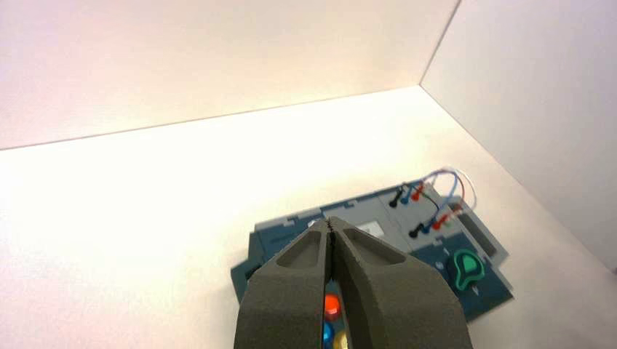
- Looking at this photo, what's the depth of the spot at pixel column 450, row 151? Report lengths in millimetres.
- It's about 748 millimetres away.
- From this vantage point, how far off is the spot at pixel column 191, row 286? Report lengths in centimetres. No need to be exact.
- 45 centimetres from the camera.
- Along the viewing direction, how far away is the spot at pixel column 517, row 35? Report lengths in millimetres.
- The depth is 645 millimetres.
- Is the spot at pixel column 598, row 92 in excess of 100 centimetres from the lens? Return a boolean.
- False
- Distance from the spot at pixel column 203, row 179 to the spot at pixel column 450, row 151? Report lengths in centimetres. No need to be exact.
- Close to 56 centimetres.
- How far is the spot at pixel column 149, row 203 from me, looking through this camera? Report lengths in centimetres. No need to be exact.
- Estimated at 52 centimetres.
